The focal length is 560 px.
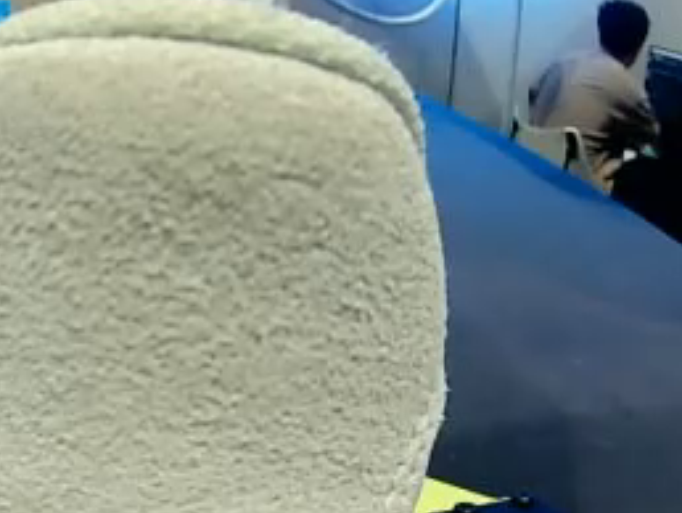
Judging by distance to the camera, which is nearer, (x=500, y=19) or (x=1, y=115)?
(x=1, y=115)

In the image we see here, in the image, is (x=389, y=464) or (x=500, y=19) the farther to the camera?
(x=500, y=19)

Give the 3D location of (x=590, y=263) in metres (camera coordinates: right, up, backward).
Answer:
(0.169, -0.004, -0.348)

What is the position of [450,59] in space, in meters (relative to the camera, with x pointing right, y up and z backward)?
(0.484, 0.785, -2.177)

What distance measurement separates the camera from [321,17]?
211.6 cm

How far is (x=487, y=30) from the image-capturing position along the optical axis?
2.072m

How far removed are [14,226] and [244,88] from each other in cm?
2.4

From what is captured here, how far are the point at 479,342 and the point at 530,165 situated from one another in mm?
388

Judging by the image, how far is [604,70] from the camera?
180.3 centimetres

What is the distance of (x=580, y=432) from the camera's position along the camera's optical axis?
0.193 m

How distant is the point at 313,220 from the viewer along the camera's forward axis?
49 mm

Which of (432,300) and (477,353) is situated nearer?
(432,300)

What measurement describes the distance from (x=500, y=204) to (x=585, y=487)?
0.289 m

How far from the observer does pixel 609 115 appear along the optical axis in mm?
1788

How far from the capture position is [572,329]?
26.4 cm

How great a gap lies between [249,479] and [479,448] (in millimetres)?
149

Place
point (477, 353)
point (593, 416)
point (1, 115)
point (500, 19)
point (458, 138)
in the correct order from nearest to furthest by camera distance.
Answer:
point (1, 115) < point (593, 416) < point (477, 353) < point (458, 138) < point (500, 19)

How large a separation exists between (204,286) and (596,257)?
0.366 meters

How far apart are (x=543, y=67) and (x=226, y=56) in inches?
89.48

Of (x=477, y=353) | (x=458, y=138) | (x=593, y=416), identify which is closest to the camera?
(x=593, y=416)

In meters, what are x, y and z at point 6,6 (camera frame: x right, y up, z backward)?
(-0.412, 0.335, -0.579)

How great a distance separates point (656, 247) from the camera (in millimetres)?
404

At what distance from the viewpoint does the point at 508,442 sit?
18.4 cm
